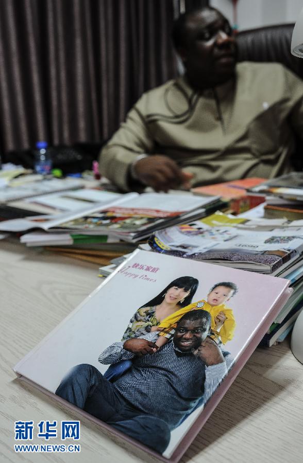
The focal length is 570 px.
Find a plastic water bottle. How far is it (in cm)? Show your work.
Position in the image: (43, 159)
Endpoints: (41, 141), (44, 174)
Size in the image = sqrt((44 - 41)**2 + (174 - 141)**2) = 33 px
Actual size ~ 13.5 cm
Distance from the camera = focal length * actual size / size in the image = 570 * 13.5 / 33 = 233.2 cm
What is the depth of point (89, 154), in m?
2.663
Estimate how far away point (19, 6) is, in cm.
272.0
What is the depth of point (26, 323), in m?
0.818
